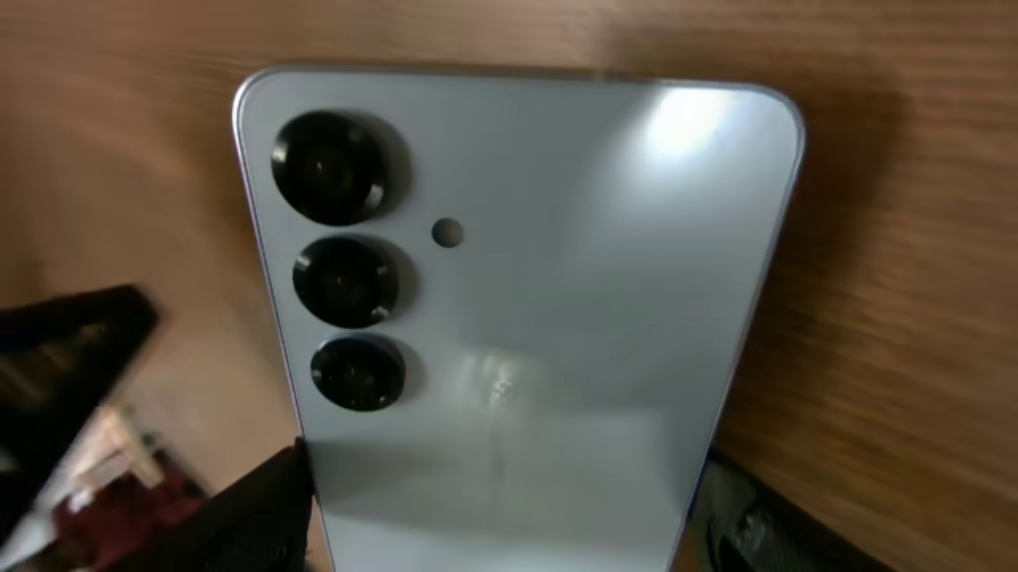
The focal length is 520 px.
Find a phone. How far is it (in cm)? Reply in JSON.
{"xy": [541, 286], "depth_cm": 7.1}
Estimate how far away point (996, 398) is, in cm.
7.5
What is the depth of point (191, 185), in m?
0.22
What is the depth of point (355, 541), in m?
0.10
